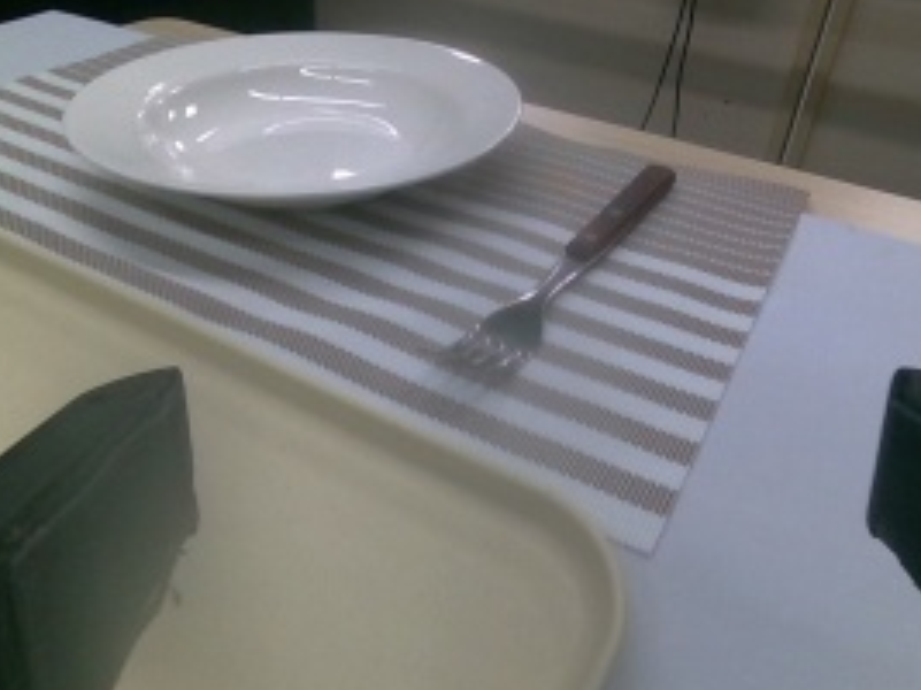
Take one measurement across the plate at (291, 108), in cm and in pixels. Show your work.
True size: about 20.2 cm
Edge pixels: (63, 119), (519, 119)
Size in the image = 519 - 63 = 456 px
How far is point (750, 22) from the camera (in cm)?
131.1
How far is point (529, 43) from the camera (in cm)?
148.7
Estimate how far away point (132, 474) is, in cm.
7.4
